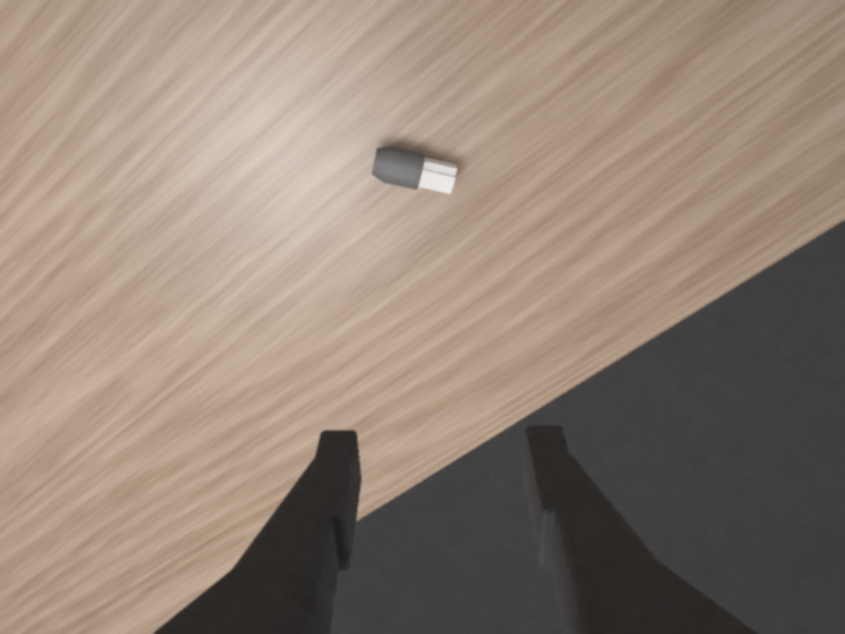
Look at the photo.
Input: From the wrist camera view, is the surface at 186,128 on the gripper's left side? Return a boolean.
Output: True
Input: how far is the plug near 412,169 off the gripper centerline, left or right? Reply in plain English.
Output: With respect to the gripper tips, the lateral displacement of the plug near 412,169 is 0.9 cm left.
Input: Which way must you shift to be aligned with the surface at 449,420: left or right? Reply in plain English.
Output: Relative to my fingers, the surface at 449,420 is on my right.
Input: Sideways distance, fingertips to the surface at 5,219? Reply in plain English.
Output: The side-to-side move that centers the gripper on the surface at 5,219 is 20.1 cm left.
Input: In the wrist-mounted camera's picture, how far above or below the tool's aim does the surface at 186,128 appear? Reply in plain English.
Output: In the gripper's frame, the surface at 186,128 sits relative to its pointing line, up or down, at 1.0 cm up.
